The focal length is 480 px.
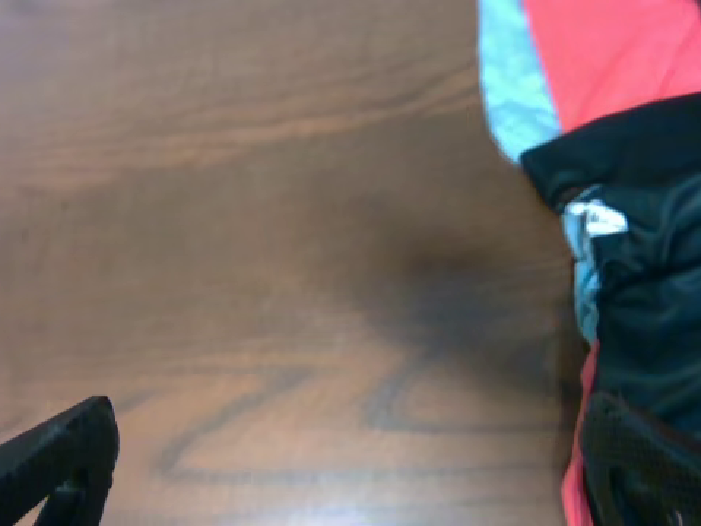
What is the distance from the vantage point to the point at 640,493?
0.076 meters

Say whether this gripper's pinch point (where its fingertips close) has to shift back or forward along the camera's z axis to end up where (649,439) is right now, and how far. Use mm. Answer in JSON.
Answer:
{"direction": "back", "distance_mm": 21}

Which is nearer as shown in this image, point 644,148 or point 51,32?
point 644,148

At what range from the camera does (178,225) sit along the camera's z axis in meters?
0.360

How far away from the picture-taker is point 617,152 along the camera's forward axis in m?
0.300

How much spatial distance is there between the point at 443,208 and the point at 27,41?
1.473 feet

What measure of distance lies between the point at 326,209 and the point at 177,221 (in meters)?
0.116

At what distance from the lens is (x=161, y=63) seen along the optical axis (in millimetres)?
426

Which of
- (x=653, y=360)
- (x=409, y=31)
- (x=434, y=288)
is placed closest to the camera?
(x=653, y=360)

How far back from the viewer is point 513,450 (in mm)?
272

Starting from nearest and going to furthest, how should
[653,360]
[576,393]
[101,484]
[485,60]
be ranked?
[101,484]
[653,360]
[576,393]
[485,60]

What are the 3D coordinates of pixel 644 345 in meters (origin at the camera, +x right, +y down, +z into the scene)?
(0.148, 0.041, 0.238)

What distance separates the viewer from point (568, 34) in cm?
35.7

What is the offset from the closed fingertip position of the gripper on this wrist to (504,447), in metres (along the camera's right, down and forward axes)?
(0.090, 0.072, 0.178)

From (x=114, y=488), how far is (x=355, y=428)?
0.517 feet

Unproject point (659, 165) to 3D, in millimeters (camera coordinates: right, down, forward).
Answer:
(186, -59, 286)

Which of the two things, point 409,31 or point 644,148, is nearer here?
point 644,148

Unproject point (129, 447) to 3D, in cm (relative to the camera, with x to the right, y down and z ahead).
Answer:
(-14.3, 12.0, 30.4)

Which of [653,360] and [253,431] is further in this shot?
[253,431]

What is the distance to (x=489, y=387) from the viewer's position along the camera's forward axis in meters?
0.286

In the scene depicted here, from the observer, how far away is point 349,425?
290mm

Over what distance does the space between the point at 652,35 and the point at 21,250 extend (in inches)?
19.75

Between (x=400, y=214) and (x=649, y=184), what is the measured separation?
0.152 meters

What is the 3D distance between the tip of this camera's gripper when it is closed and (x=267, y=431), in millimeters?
219

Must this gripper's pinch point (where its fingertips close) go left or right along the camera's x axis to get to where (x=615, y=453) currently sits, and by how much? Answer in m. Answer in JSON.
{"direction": "right", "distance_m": 0.047}

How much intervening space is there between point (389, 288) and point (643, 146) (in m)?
0.183

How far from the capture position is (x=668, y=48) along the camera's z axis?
0.330m
